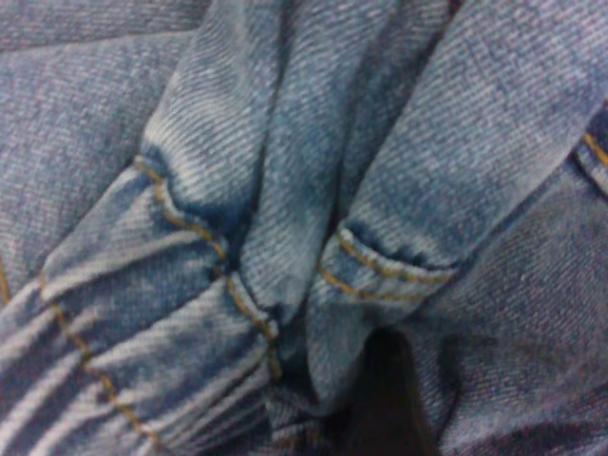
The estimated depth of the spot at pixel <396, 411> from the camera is 0.092 metres.
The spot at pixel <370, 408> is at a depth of 0.093 metres.
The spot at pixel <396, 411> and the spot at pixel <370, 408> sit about 0.004 metres from each other.
